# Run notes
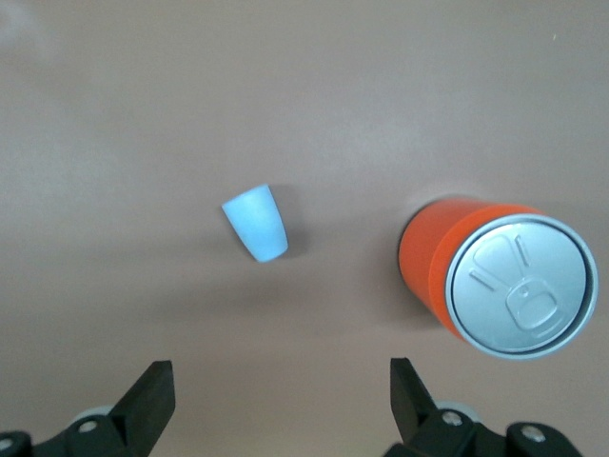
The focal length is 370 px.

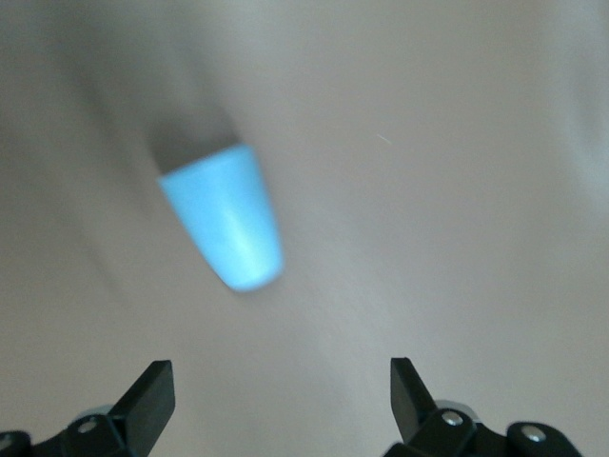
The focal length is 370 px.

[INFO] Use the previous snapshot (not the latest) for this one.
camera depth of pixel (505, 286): 16 inches
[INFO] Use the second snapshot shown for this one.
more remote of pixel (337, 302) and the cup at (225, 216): pixel (337, 302)
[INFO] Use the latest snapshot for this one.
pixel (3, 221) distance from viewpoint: 12 inches
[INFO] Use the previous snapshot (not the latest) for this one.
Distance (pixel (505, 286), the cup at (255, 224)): 13 inches
